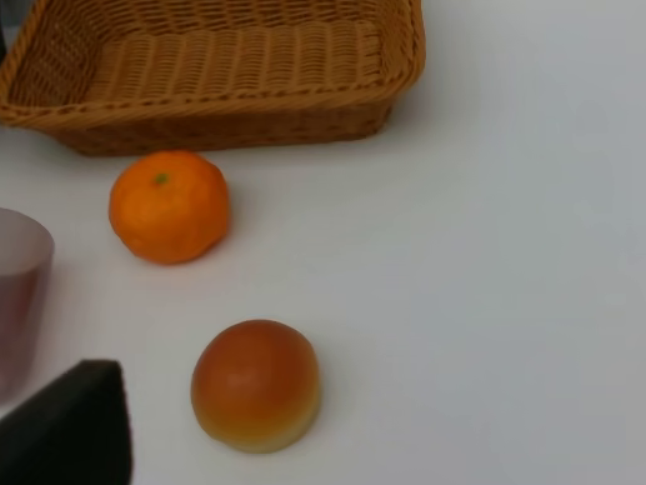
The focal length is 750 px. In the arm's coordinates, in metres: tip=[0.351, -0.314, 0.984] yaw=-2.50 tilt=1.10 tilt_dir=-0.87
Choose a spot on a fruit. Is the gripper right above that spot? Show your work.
Fruit: at (170, 205)
Where the gripper would land: below the image
Gap right in the image: about -0.151 m
Gap up in the image: about 0.228 m
Image right, in the arm's axes = (cos(yaw), sin(yaw)) = (cos(-2.50), sin(-2.50)) = (-0.801, -0.598)
Image up, in the arm's axes = (-sin(yaw), cos(yaw)) = (0.598, -0.801)
Move = gap right * image right + gap up * image up = -0.151 * (-0.801, -0.598) + 0.228 * (0.598, -0.801) = (0.257, -0.092) m
Goal = tip + move = (0.351, -0.314) + (0.257, -0.092) = (0.608, -0.406) m
Length of the move = sqrt(0.257^2 + (-0.092)^2) = 0.273 m
Lined up (within 0.02 m)? 0.273 >= 0.02, so no
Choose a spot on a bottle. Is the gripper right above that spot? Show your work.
Bottle: at (18, 243)
Where the gripper would land: below the image
Gap right in the image: about -0.242 m
Gap up in the image: about 0.216 m
Image right, in the arm's axes = (cos(yaw), sin(yaw)) = (cos(-2.50), sin(-2.50)) = (-0.801, -0.598)
Image up, in the arm's axes = (-sin(yaw), cos(yaw)) = (0.598, -0.801)
Move = gap right * image right + gap up * image up = -0.242 * (-0.801, -0.598) + 0.216 * (0.598, -0.801) = (0.323, -0.028) m
Goal = tip + move = (0.351, -0.314) + (0.323, -0.028) = (0.674, -0.342) m
Length of the move = sqrt(0.323^2 + (-0.028)^2) = 0.324 m
Lined up (within 0.02 m)? 0.324 >= 0.02, so no
